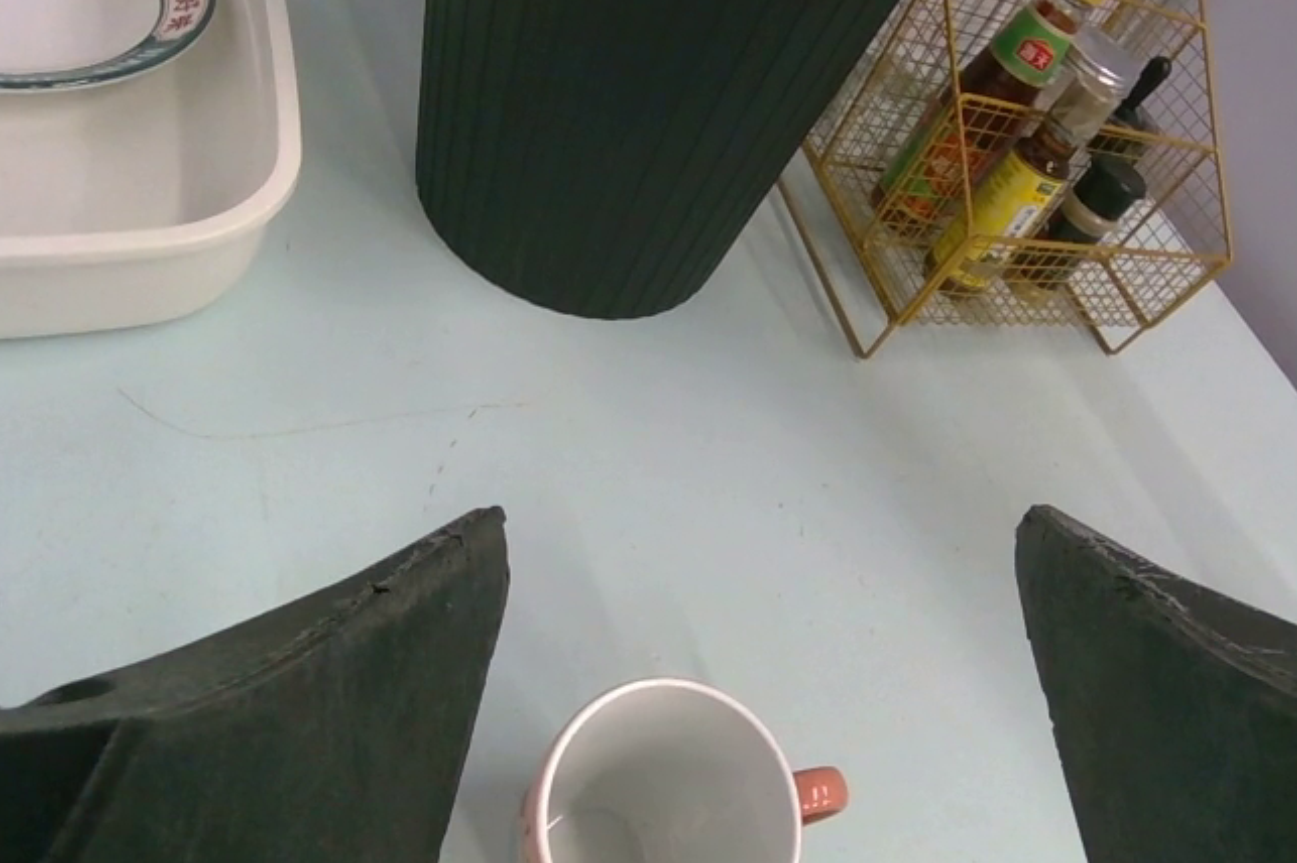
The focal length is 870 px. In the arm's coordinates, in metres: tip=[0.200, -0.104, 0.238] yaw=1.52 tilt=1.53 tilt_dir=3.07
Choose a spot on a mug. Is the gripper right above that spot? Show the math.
Mug: at (670, 809)
Spot straight below the gripper: (571, 750)
Gap right in the image ~ 0.050 m
Gap up in the image ~ 0.002 m
Image right, in the arm's axes = (cos(yaw), sin(yaw)) = (cos(1.52), sin(1.52)) = (0.051, 0.999)
Image up, in the arm's axes = (-sin(yaw), cos(yaw)) = (-0.999, 0.051)
Move = gap right * image right + gap up * image up = 0.050 * (0.051, 0.999) + 0.002 * (-0.999, 0.051) = (0.001, 0.050) m
New position = tip + move = (0.200, -0.104) + (0.001, 0.050) = (0.201, -0.054) m
Length of the move = sqrt(0.001**2 + 0.050**2) = 0.050 m
Lined up (within 0.02 m)? 0.050 >= 0.02, so no
